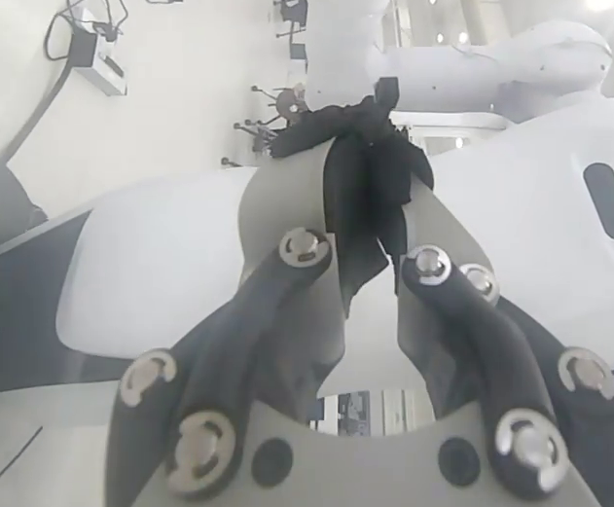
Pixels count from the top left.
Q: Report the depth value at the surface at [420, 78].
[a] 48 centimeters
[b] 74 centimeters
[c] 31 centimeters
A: a
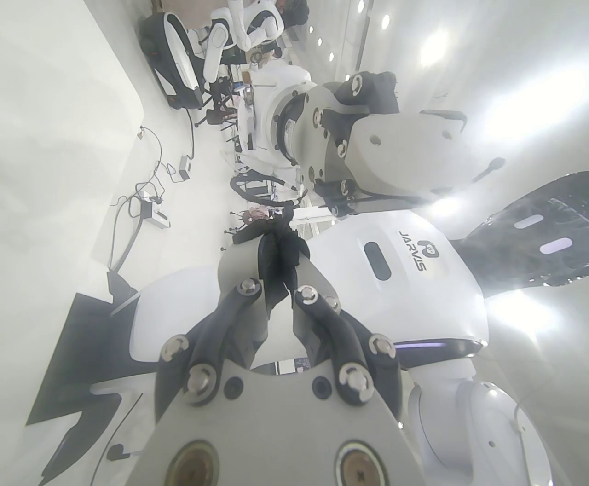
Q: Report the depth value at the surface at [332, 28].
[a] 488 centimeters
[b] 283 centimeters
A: a
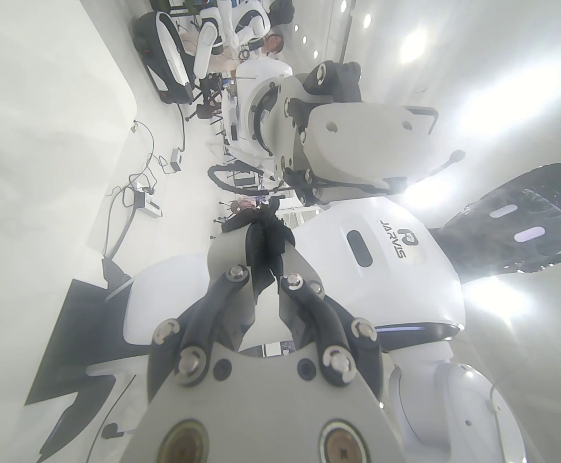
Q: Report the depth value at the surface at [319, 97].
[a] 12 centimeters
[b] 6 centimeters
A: a
